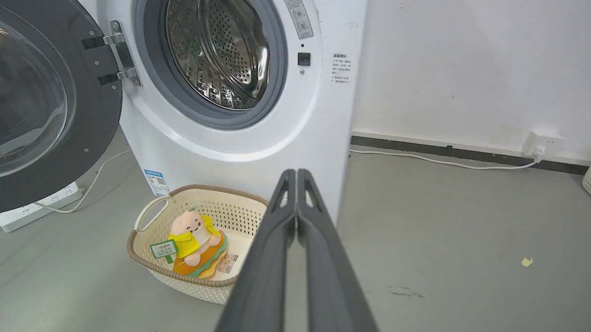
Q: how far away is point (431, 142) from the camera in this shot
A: ~962mm
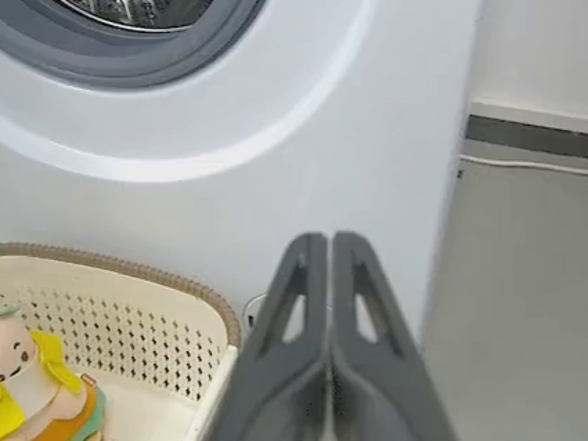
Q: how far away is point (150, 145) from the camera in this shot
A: ~578mm
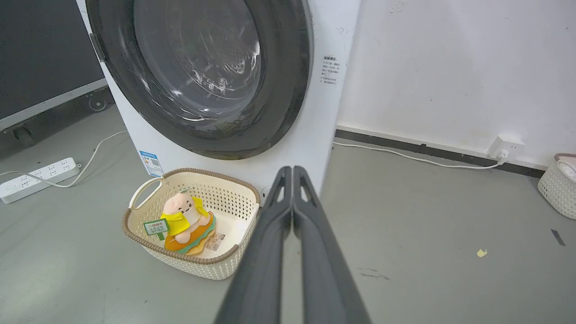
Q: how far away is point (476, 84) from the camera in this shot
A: ~781mm
